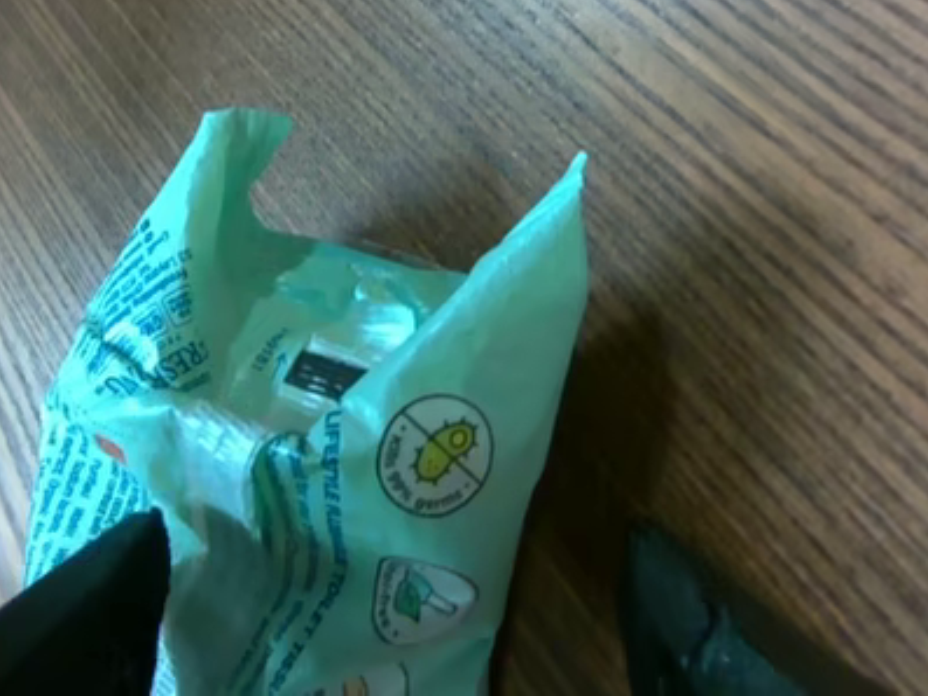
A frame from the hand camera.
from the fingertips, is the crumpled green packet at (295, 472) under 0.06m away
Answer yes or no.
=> yes
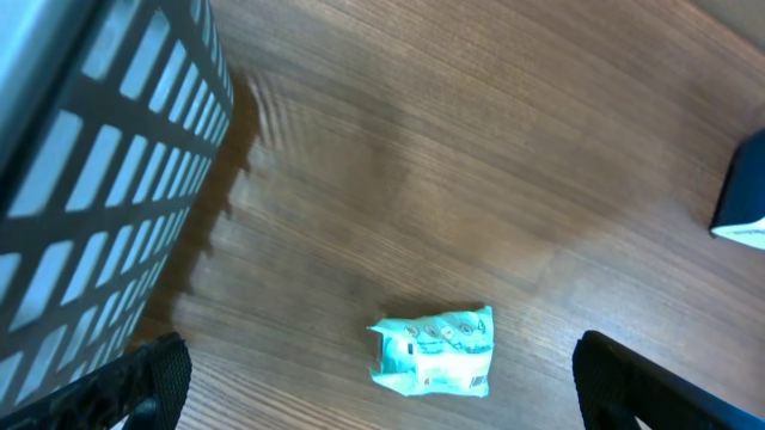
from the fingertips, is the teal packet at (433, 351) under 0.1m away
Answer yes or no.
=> no
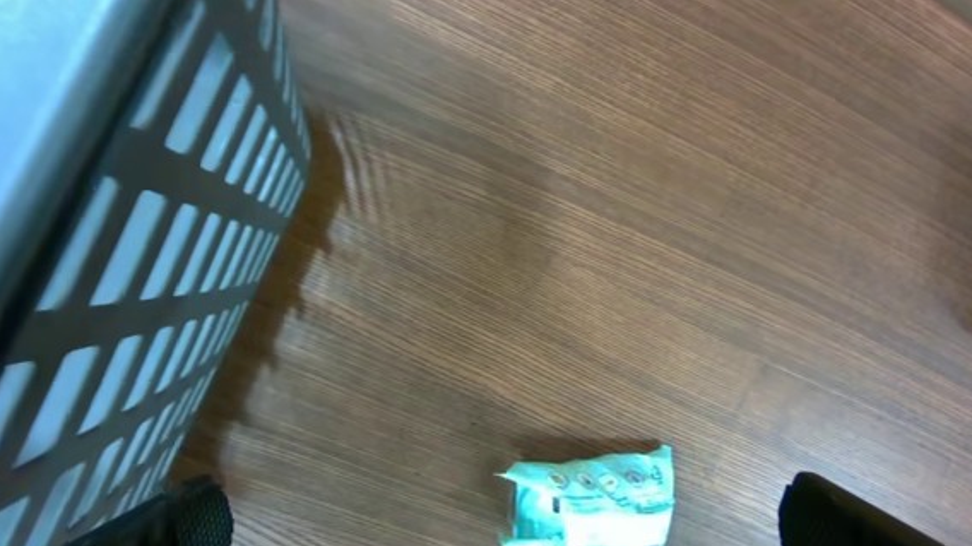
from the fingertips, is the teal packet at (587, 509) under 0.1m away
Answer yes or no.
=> no
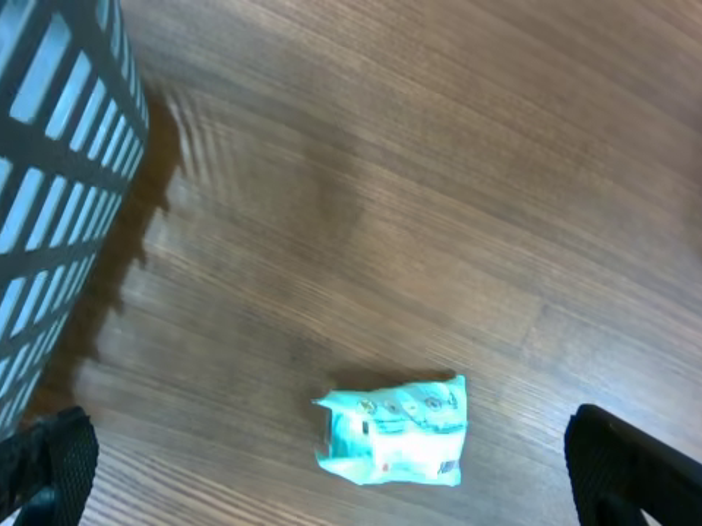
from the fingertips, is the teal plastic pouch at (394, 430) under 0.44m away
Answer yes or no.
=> yes
